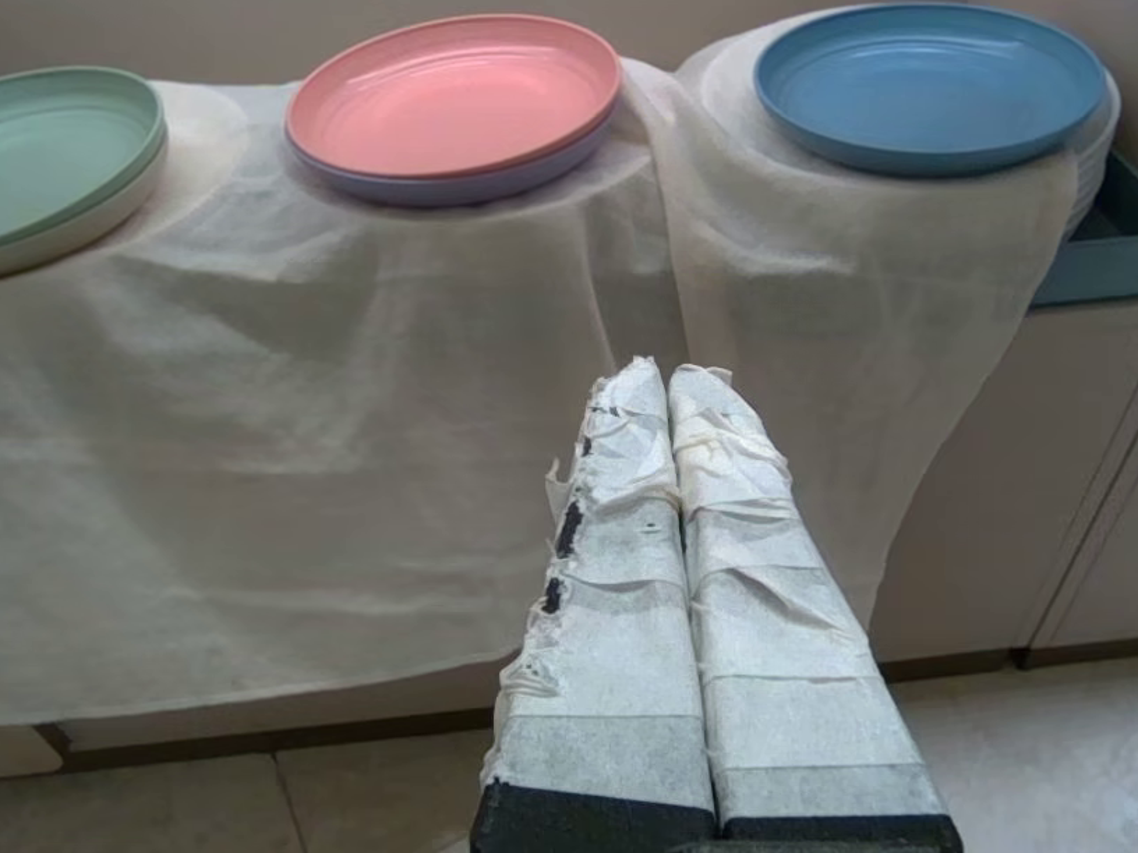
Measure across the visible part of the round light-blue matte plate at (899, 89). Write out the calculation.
Actual size ≈ 19.3 cm
Edge pixels: (756, 89), (1105, 89)
Apparent size = 1105 − 756 = 349 px
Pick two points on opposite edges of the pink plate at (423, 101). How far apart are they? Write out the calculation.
Actual size ≈ 19.8 cm
Edge pixels: (285, 123), (620, 71)
Apparent size = √((620 − 285)² + (123 − 71)²) = 339 px
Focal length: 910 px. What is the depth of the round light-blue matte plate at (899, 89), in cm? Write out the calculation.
Distance from the camera = focal length × actual size / apparent size = 910 × 19.3 / 349 = 50.3 cm
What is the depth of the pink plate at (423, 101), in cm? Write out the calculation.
Distance from the camera = focal length × actual size / apparent size = 910 × 19.8 / 339 = 53.2 cm
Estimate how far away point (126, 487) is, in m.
0.47
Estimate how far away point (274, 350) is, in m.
0.47
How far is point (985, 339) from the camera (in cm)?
52.0
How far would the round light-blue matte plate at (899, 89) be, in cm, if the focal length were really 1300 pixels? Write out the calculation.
Distance from the camera = focal length × actual size / apparent size = 1300 × 19.3 / 349 = 71.9 cm
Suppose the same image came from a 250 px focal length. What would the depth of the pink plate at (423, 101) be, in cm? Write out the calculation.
Distance from the camera = focal length × actual size / apparent size = 250 × 19.8 / 339 = 14.6 cm
